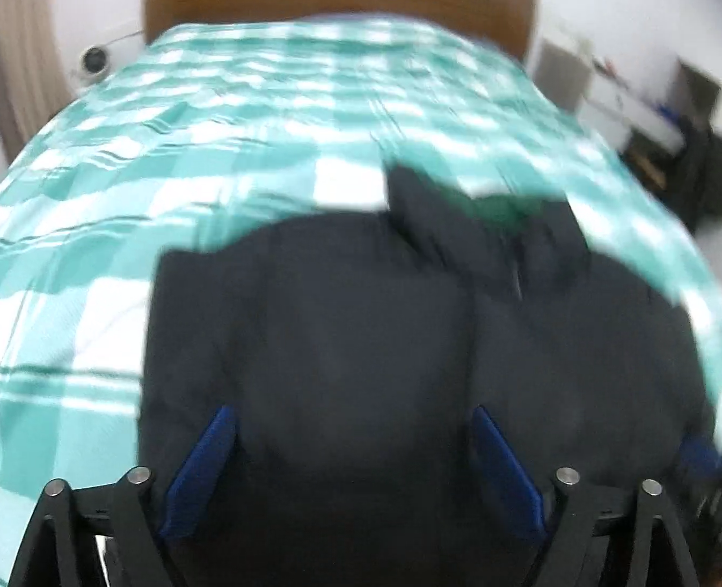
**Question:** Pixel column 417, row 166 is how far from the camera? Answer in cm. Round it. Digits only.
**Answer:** 38

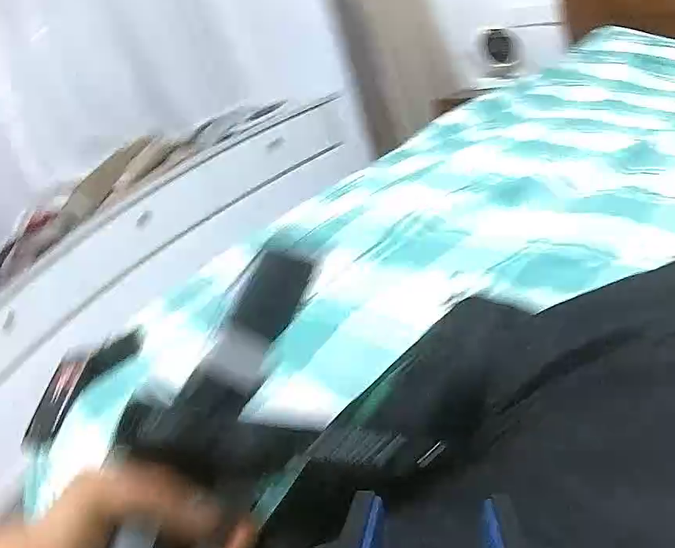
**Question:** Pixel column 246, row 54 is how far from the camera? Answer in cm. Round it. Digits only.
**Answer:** 219

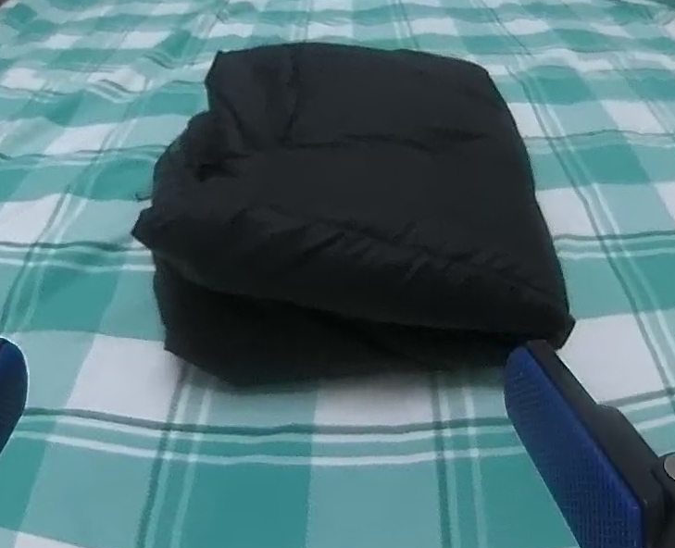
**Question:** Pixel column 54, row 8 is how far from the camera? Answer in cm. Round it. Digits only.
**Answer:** 101

